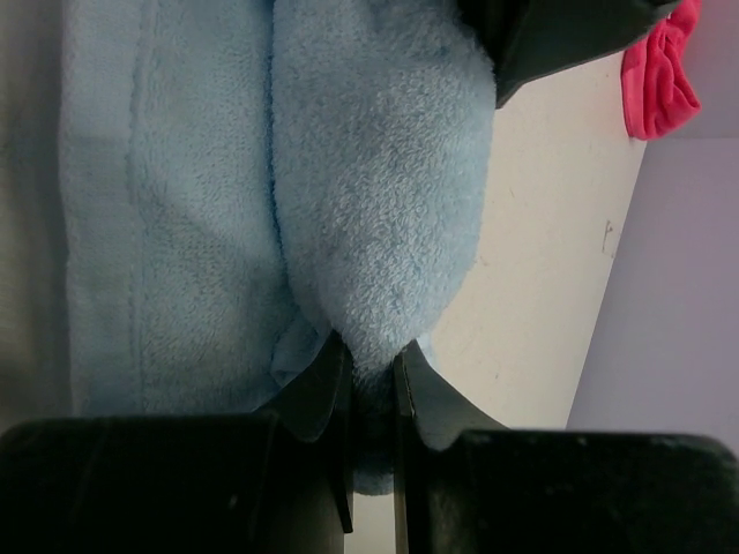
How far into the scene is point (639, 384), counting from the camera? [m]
0.631

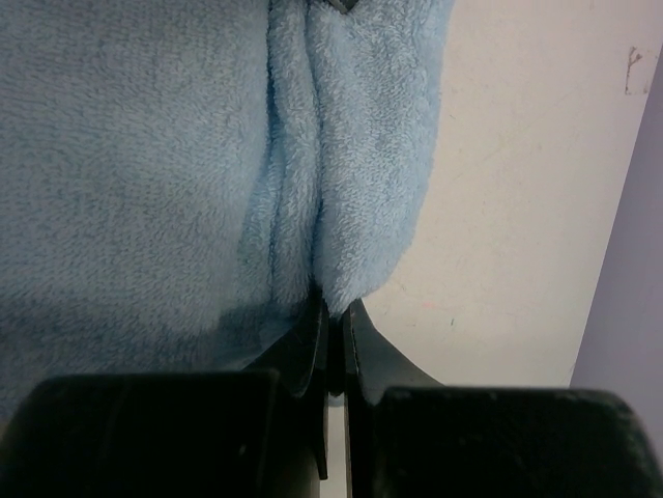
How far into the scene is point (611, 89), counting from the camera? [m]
0.382

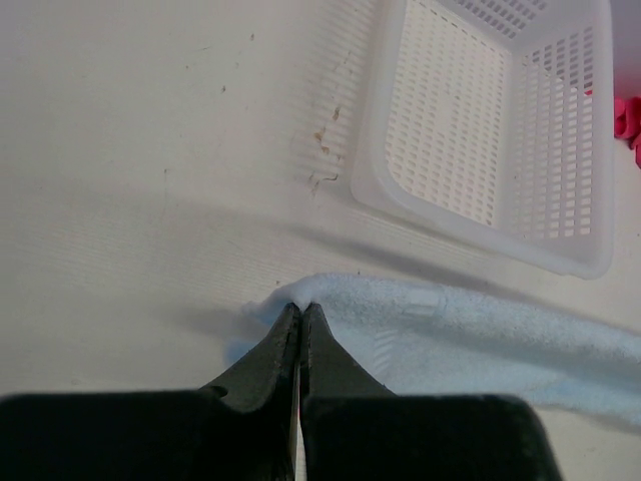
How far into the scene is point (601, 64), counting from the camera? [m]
0.406

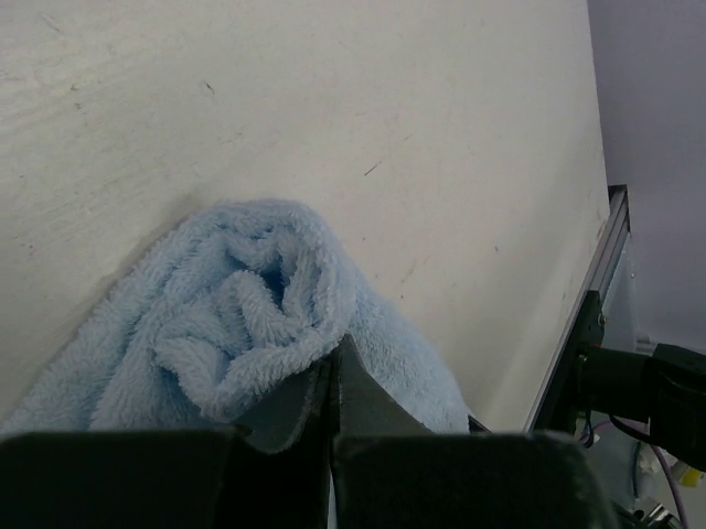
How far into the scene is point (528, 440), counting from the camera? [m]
0.033

